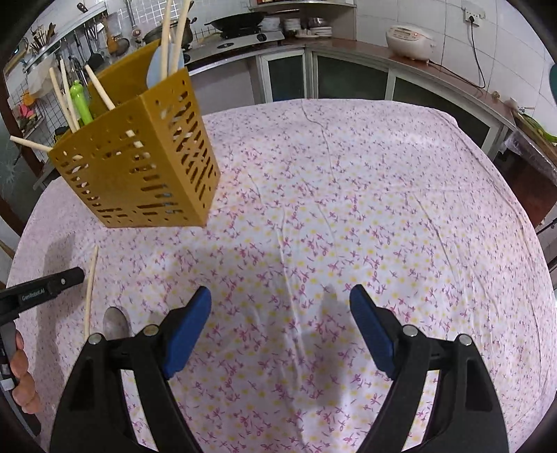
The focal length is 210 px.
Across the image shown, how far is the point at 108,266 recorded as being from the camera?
0.175 meters

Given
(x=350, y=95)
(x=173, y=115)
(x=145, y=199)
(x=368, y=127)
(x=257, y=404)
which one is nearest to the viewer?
(x=257, y=404)

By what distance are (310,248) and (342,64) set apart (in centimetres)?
112.4

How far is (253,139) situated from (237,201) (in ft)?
0.337

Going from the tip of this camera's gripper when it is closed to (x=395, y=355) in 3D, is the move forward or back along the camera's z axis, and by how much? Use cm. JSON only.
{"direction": "back", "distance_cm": 6.7}

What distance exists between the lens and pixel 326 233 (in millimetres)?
176

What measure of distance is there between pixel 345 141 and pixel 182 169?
0.194 metres

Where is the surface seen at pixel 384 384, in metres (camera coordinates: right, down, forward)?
(0.072, 0.105, 0.104)

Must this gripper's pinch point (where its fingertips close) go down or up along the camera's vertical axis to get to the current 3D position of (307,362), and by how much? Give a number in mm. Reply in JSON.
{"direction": "down", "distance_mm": 52}

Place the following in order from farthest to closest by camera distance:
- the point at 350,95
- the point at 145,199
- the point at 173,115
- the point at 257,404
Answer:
the point at 350,95
the point at 145,199
the point at 173,115
the point at 257,404

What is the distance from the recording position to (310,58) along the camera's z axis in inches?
36.23

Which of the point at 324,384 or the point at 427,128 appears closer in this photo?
the point at 324,384

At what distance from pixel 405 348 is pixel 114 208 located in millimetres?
259

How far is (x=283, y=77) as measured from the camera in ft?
3.209

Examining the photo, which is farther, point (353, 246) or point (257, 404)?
point (353, 246)

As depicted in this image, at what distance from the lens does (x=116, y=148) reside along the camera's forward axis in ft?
0.384

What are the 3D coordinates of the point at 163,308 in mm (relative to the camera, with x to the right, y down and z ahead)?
(-95, 65, 150)

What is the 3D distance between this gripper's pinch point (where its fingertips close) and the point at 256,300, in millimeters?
31

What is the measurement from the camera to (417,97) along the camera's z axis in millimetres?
645

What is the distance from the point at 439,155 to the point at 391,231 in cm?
17.7

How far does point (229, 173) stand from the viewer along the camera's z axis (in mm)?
231

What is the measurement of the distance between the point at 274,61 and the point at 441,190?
1085 mm

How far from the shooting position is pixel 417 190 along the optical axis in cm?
19.4

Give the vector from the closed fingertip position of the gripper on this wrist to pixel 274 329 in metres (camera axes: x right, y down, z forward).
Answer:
(-0.004, 0.033, 0.007)

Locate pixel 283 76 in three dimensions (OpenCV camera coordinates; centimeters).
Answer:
(2.2, -84.3, 96.8)

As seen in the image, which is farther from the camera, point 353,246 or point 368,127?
point 368,127

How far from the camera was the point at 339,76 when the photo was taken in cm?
91.1
